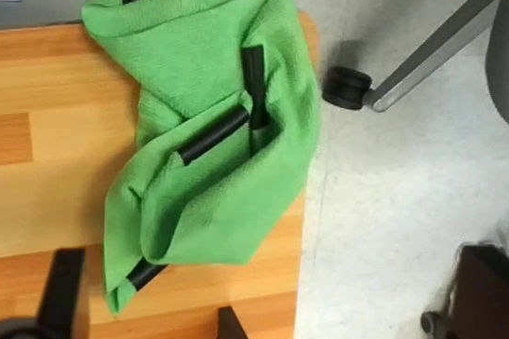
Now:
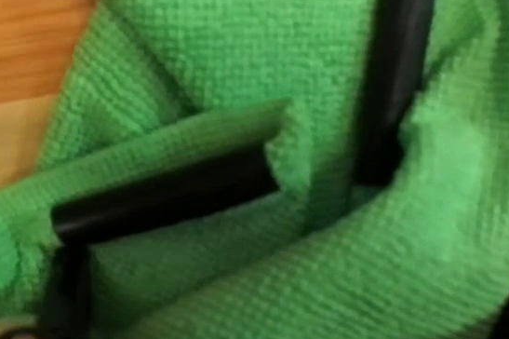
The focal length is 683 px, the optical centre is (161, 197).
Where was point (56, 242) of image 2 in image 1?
moved
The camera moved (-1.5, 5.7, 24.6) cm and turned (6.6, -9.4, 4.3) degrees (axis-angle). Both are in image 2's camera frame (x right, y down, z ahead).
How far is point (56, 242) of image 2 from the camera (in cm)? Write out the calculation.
Match in image 1: it moved, so can't triangulate
Depth ≈ 14.8 cm
